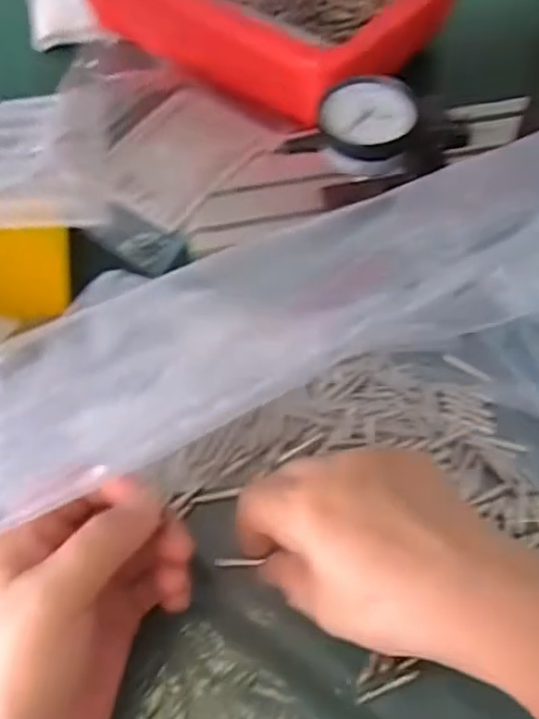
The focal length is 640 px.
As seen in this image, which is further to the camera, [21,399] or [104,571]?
[21,399]

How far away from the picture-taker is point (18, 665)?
9.01 inches

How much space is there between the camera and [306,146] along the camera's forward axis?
361 mm

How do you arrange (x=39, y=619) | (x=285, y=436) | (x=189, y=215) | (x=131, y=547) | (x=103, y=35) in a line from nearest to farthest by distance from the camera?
(x=39, y=619)
(x=131, y=547)
(x=285, y=436)
(x=189, y=215)
(x=103, y=35)

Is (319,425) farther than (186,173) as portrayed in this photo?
No

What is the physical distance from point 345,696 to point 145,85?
0.42 metres

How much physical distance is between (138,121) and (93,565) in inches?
12.86

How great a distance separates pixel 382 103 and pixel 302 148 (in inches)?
1.95

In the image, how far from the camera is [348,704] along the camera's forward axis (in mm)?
290

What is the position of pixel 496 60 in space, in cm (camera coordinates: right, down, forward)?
(23.0, -30.2, 65.3)

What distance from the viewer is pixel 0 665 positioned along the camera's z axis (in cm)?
23.3

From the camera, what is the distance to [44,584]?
23.9 centimetres

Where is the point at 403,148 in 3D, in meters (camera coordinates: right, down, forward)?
(0.073, -0.115, 0.350)

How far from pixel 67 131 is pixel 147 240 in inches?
4.10

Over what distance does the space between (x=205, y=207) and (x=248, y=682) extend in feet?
0.91

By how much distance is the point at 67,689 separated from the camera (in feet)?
0.79

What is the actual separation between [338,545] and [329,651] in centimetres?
8.4

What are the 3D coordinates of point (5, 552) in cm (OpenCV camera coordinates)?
(-10.8, 7.9, 26.1)

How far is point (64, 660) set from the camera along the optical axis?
0.777 ft

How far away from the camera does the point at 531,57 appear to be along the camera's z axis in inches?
25.01

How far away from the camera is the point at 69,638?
0.24 m

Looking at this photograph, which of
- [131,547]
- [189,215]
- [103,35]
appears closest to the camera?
[131,547]

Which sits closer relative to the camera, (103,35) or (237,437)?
(237,437)
